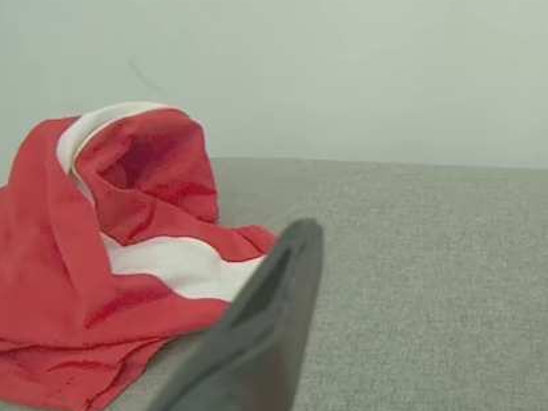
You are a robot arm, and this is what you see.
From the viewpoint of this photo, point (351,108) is 64.4 cm away.
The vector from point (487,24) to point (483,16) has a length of 0.8 cm.
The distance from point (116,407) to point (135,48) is 46.2 cm.
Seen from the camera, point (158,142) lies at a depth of 37.2 cm.
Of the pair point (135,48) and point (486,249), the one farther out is point (135,48).
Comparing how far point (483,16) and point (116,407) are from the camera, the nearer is point (116,407).
